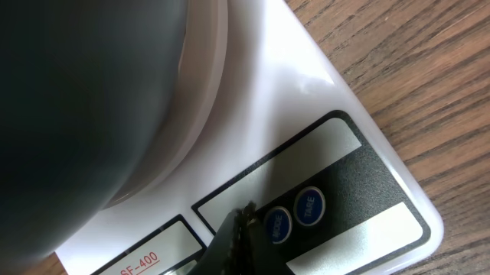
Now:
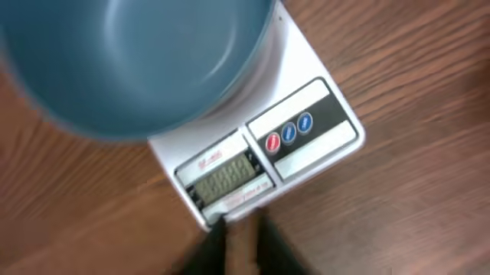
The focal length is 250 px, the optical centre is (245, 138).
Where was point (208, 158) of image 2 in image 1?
[136, 264]
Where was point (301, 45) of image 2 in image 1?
[292, 43]
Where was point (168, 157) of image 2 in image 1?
[73, 261]
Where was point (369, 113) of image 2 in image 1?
[445, 172]
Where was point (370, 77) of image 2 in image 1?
[447, 97]
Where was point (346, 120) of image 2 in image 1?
[400, 202]
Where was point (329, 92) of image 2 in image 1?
[360, 143]
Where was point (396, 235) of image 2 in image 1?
out of view
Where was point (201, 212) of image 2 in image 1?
out of view
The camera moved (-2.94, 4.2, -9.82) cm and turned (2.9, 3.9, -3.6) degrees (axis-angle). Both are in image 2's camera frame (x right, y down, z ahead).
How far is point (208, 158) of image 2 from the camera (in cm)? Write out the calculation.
In image 1: (136, 264)
Lens distortion: small
Corrected for the turn = (136, 264) rotated by (-2.9, -3.9, 3.6) degrees = (103, 277)
Shift in y = 277 - 158 = 119 px
Pixels from centre = 277 - 138 = 139 px
Depth = (focal length * move down - pixels from centre * move ahead) / shift = (250 * 4.2 - 139 * (-9.82)) / 119 = (1050 - (-1364.98)) / 119 = 2414.98 / 119 = 20.3 cm
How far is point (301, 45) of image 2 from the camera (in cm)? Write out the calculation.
In image 1: (292, 43)
Lens distortion: small
Corrected for the turn = (292, 43) rotated by (-2.9, -3.9, 3.6) degrees = (279, 61)
Shift in x = 279 - 301 = -22 px
Pixels from centre = 279 - 245 = 34 px
Depth = (focal length * move right - pixels from centre * move ahead) / shift = (250 * (-2.94) - 34 * (-9.82)) / (-22) = (-735 - (-333.88)) / (-22) = -401.12 / (-22) = 18.2 cm
